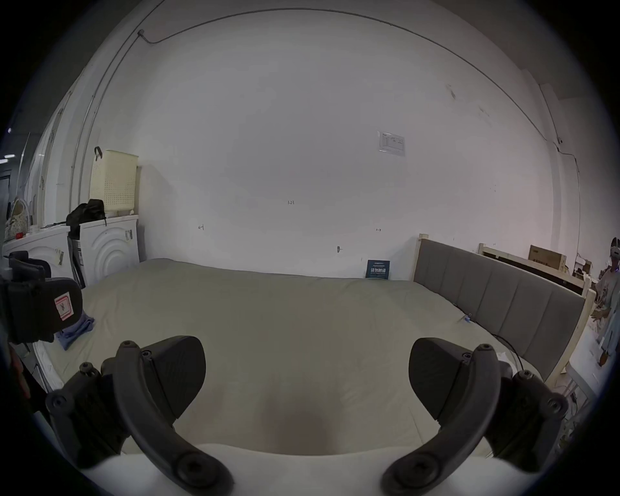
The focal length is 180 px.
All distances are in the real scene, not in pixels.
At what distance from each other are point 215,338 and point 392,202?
49.27 inches

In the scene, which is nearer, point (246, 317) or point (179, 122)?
point (246, 317)

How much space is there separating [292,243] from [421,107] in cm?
151.5

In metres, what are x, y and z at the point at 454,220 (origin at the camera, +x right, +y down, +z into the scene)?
(1.186, -0.234, 1.198)

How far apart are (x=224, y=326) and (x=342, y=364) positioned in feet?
1.308

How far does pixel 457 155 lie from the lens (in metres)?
1.090

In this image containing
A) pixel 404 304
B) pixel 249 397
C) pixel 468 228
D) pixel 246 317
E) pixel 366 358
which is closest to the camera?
pixel 249 397

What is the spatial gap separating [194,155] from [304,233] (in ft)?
3.235

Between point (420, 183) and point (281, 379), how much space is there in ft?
4.645

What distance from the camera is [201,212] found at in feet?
3.665

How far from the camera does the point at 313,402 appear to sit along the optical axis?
0.316 metres

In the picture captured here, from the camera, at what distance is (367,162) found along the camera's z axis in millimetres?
1103

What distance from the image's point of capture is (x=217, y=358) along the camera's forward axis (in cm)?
40.1

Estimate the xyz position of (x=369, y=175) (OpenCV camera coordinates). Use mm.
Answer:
(393, -488, 1120)

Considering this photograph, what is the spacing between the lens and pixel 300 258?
1202 mm

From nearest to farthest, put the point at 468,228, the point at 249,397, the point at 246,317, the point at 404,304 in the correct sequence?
1. the point at 249,397
2. the point at 246,317
3. the point at 404,304
4. the point at 468,228

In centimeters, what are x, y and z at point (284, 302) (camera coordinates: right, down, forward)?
(-11.1, 23.9, 78.1)

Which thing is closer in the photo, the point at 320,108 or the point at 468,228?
the point at 320,108

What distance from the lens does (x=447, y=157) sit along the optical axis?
109.5cm

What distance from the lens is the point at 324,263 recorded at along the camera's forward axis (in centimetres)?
121.7

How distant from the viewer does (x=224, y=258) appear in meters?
1.180

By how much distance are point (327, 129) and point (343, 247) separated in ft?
2.655
